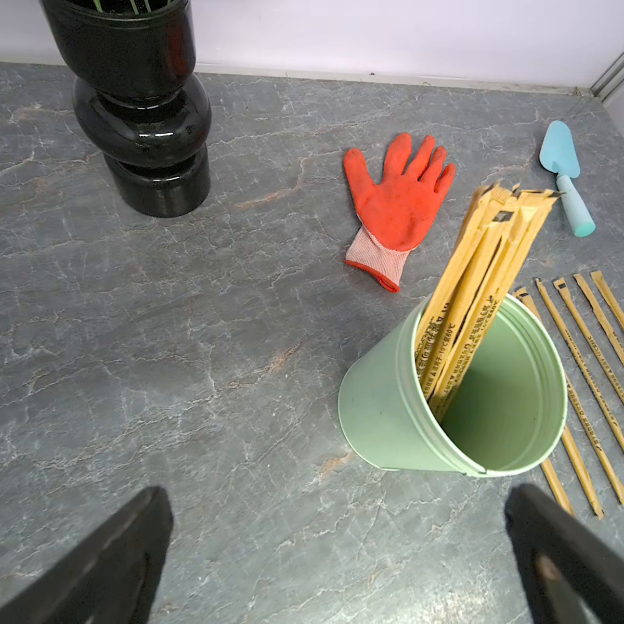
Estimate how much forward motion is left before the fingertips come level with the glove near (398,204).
37.0 centimetres
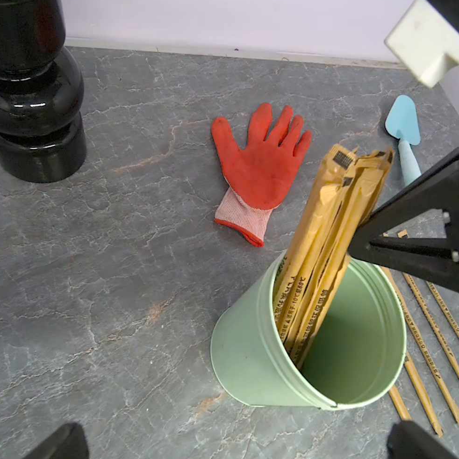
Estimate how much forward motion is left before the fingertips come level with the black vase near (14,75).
21.6 centimetres
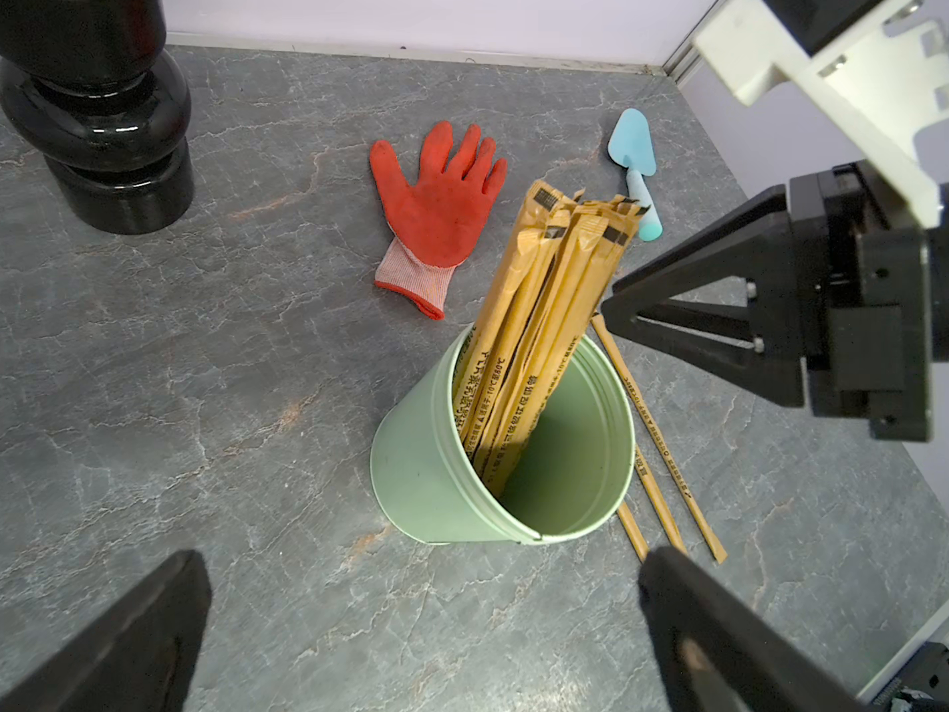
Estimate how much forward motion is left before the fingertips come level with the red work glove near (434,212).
37.4 centimetres
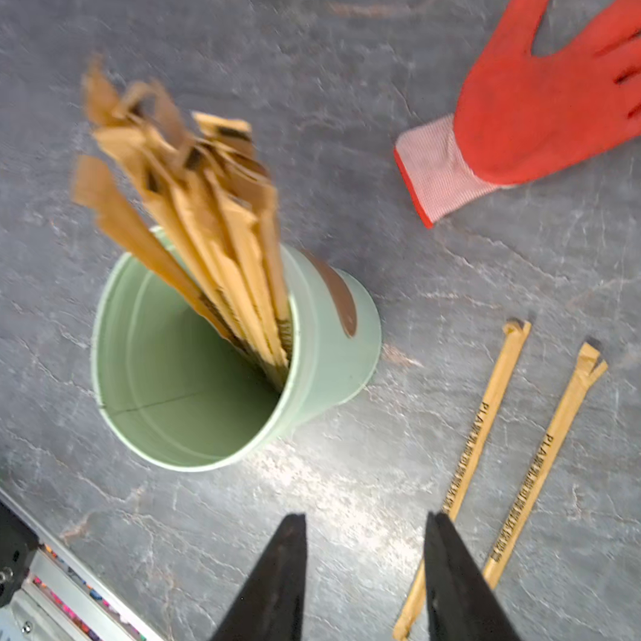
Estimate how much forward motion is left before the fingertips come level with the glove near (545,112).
24.9 centimetres
